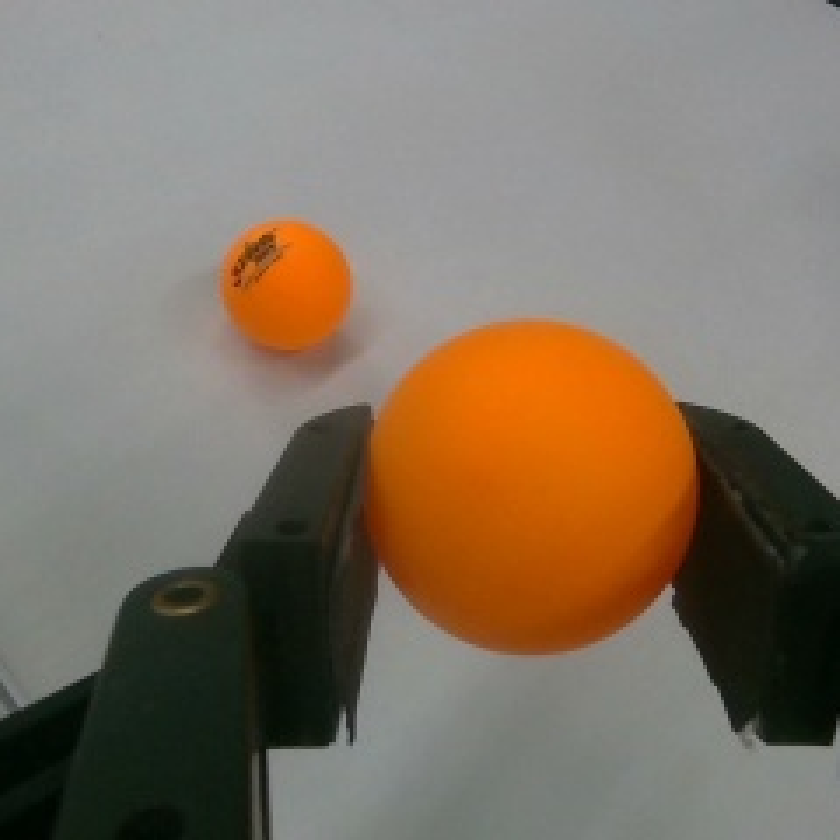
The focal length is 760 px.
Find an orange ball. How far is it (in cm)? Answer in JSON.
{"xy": [533, 488], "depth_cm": 7.0}
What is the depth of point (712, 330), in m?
0.292
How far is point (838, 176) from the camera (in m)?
0.371
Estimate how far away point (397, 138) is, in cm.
32.4
